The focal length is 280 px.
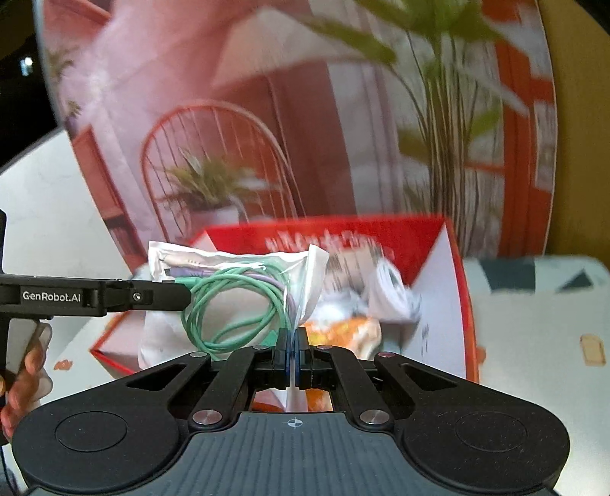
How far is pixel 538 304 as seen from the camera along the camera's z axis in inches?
11.15

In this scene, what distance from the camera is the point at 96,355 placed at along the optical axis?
21.5 centimetres

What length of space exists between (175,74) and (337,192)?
42.9cm

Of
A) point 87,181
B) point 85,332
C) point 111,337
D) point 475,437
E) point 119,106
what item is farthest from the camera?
point 87,181

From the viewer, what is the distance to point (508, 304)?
30.3cm

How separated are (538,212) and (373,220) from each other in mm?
391

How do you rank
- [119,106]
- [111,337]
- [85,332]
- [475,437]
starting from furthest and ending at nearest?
[119,106] → [85,332] → [111,337] → [475,437]

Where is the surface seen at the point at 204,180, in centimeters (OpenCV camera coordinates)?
(-20.7, -20.0, 61.0)

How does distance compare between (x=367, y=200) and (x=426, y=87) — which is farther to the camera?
(x=367, y=200)

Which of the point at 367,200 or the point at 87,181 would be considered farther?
the point at 87,181

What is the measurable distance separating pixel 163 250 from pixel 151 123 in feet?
1.815

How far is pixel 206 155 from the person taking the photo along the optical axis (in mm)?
569

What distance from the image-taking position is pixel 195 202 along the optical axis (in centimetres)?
65.9

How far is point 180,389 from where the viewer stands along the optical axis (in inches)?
2.61

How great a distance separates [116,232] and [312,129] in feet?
2.574

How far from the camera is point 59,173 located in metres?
0.827

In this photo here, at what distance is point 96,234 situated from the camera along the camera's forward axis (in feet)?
3.351

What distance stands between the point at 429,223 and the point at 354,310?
0.129 metres

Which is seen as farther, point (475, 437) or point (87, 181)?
point (87, 181)

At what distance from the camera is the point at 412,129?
1.351ft

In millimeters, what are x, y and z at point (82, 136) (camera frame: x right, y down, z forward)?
(-673, -419, 652)

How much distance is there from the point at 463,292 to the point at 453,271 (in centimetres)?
3.6

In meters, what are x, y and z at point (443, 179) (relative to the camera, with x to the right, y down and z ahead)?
(0.262, -0.158, 0.445)
